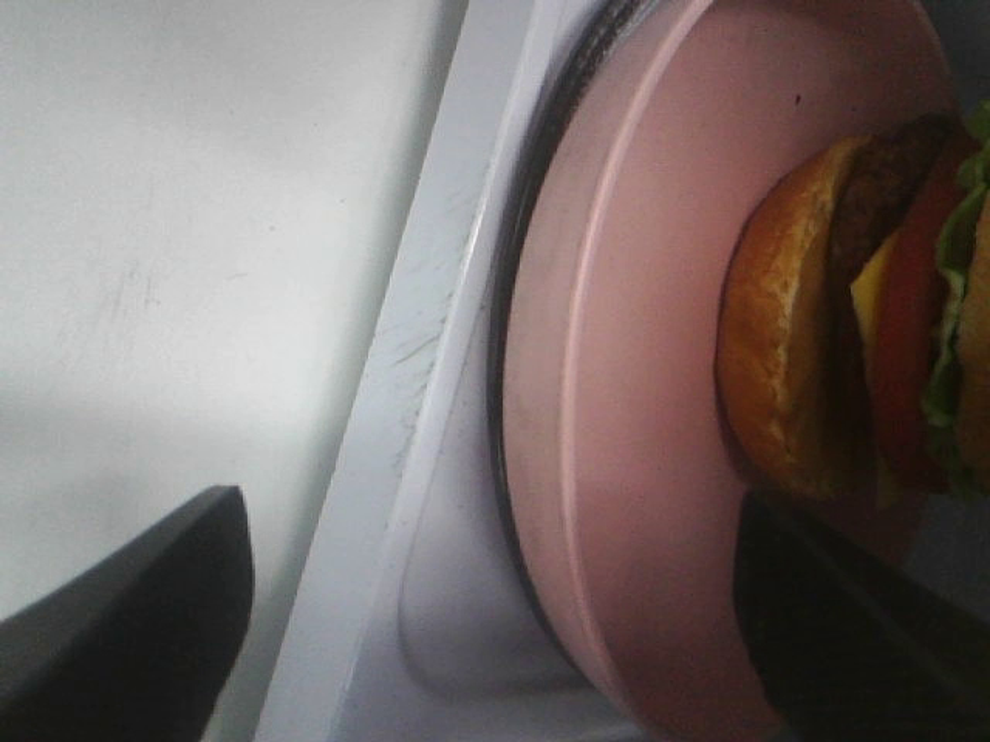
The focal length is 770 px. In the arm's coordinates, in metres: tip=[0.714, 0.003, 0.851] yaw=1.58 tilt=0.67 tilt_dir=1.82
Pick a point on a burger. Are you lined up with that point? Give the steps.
Burger: pixel (842, 308)
Going straight down, the gripper lands at: (253, 400)
Error right in the image: about 0.125 m
Error up in the image: about 0.023 m
Image right, in the arm's axes = (cos(yaw), sin(yaw)) = (cos(1.58), sin(1.58)) = (-0.009, 1.000)
Image up, in the arm's axes = (-sin(yaw), cos(yaw)) = (-1.000, -0.009)
Move = error right * image right + error up * image up = 0.125 * (-0.009, 1.000) + 0.023 * (-1.000, -0.009) = (-0.024, 0.125) m
Goal = tip + move = (0.714, 0.003) + (-0.024, 0.125) = (0.690, 0.128) m
Length of the move = sqrt((-0.024)^2 + 0.125^2) = 0.127 m
Lined up (within 0.02 m)? 0.127 >= 0.02, so no
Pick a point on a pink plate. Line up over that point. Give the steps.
Pink plate: pixel (621, 388)
Going straight down, the gripper lands at: (253, 400)
Error right in the image: about 0.079 m
Error up in the image: about 0.001 m
Image right, in the arm's axes = (cos(yaw), sin(yaw)) = (cos(1.58), sin(1.58)) = (-0.009, 1.000)
Image up, in the arm's axes = (-sin(yaw), cos(yaw)) = (-1.000, -0.009)
Move = error right * image right + error up * image up = 0.079 * (-0.009, 1.000) + 0.001 * (-1.000, -0.009) = (-0.002, 0.079) m
Goal = tip + move = (0.714, 0.003) + (-0.002, 0.079) = (0.712, 0.082) m
Length of the move = sqrt((-0.002)^2 + 0.079^2) = 0.079 m
Lined up before the move (within 0.02 m)? 0.079 >= 0.02, so no
